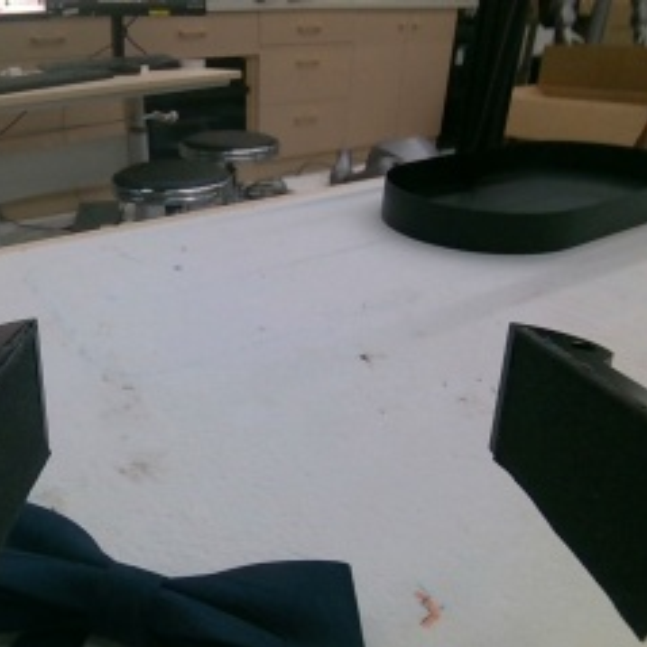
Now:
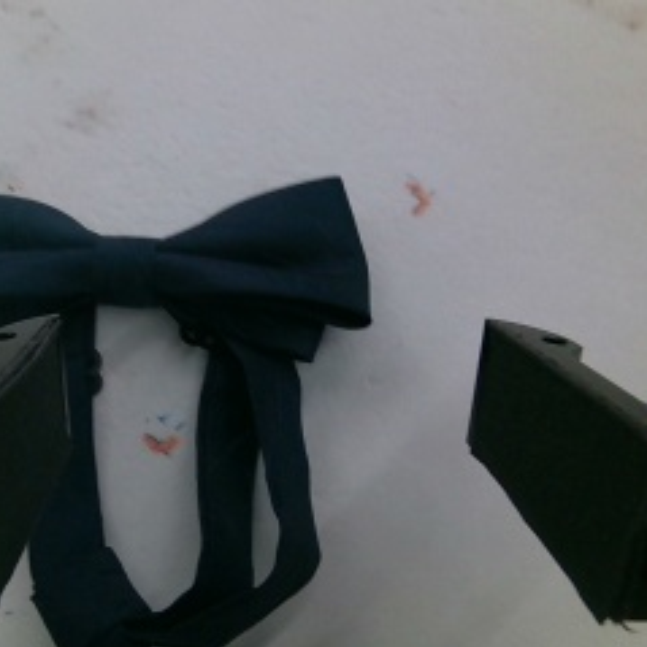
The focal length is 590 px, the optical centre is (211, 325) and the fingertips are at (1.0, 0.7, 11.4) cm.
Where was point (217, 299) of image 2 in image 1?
[204, 644]
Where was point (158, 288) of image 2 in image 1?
[152, 625]
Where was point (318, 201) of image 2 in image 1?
[322, 581]
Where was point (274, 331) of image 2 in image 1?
out of view
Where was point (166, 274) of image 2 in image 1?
[163, 609]
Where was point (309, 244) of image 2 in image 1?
[307, 619]
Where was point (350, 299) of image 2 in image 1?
out of view
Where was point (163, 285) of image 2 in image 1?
[157, 622]
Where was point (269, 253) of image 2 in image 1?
[265, 617]
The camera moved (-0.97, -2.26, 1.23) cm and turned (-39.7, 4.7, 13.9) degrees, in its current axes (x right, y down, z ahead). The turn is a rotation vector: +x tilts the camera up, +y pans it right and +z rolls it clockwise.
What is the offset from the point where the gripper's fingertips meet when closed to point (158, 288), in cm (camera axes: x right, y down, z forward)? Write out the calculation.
Same point in image 1: (152, 625)
Lens distortion: small
Without the rotation = (152, 625) rotated by (39.7, -4.7, -13.9) degrees = (128, 207)
Disparity in y = 207 − 288 = -81 px
Pixels from centre = 207 − 325 = -118 px
Depth = (focal length × move down − pixels from centre × move ahead) ÷ disparity = (590 × (-2.26) − (-118) × 1.23) ÷ (-81) = (-1333.4 − (-145.14)) ÷ (-81) = -1188.26 ÷ (-81) = 14.7 cm
Right of the camera = (x − centre x) × depth ÷ focal length = (158 − 211) × 14.7 ÷ 590 = -1.3 cm
Down from the camera = (y − centre y) × depth ÷ focal length = (288 − 325) × 14.7 ÷ 590 = -0.9 cm
From the fingertips = (right, down, depth) − fingertips = (-1.3, -0.9, 14.7) − (1.0, 0.7, 11.4) = (-2.3, -1.6, 3.3) cm
If I closed now, would that point be between the fingertips? no
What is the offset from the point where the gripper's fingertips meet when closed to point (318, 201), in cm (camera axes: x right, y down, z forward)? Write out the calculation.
Same point in image 1: (322, 581)
Lens distortion: small
Without the rotation = (322, 581) rotated by (39.7, -4.7, -13.9) degrees = (274, 129)
Disparity in y = 129 − 201 = -72 px
Pixels from centre = 129 − 325 = -196 px
Depth = (focal length × move down − pixels from centre × move ahead) ÷ disparity = (590 × (-2.26) − (-196) × 1.23) ÷ (-72) = (-1333.4 − (-241.08)) ÷ (-72) = -1092.32 ÷ (-72) = 15.2 cm
Right of the camera = (x − centre x) × depth ÷ focal length = (318 − 211) × 15.2 ÷ 590 = 2.8 cm
Down from the camera = (y − centre y) × depth ÷ focal length = (201 − 325) × 15.2 ÷ 590 = -3.2 cm
From the fingertips = (right, down, depth) − fingertips = (2.8, -3.2, 15.2) − (1.0, 0.7, 11.4) = (1.8, -3.9, 3.8) cm
If I closed now, would that point be between the fingertips? no
